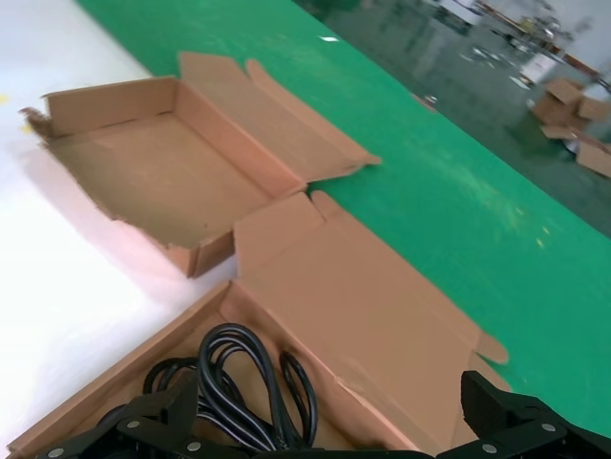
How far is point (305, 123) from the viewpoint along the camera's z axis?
0.624m

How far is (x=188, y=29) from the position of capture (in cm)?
70.4

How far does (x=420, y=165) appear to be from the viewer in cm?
67.6

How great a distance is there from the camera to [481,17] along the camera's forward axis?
4836 mm

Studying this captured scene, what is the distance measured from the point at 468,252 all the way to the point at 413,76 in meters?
2.835

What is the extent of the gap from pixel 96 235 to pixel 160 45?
41.4cm

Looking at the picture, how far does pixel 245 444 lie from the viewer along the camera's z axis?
273mm

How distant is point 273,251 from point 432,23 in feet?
16.246

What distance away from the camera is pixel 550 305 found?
1.775ft

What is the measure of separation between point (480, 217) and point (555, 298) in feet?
0.542

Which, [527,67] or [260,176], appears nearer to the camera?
[260,176]

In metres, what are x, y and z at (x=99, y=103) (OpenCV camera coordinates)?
(-0.245, -0.151, 0.438)

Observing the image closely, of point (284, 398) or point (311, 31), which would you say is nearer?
point (284, 398)

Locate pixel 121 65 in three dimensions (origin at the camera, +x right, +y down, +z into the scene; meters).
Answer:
(-0.285, -0.254, 0.568)

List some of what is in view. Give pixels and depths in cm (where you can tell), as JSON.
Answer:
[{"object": "cords", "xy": [239, 383]}, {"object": "lid", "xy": [371, 296], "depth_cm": 40.5}]

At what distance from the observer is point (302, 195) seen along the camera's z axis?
44.2 cm

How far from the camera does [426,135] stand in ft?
2.525
